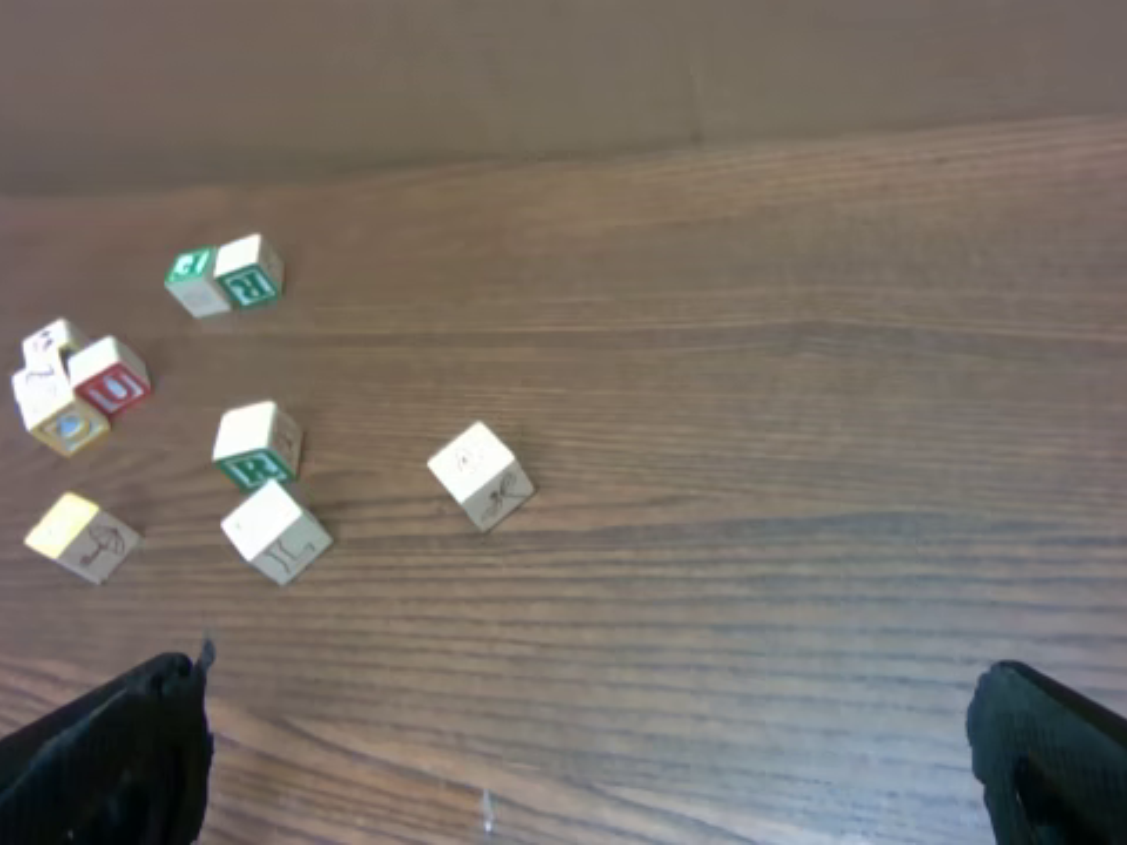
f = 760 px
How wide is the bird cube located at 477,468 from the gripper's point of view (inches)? Around 1.6in across.
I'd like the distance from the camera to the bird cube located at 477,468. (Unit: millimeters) Maybe 326mm.
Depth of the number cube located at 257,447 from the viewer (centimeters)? The camera is 36.9cm from the number cube located at 257,447.
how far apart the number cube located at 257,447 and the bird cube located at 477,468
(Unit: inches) Looks like 4.8in.
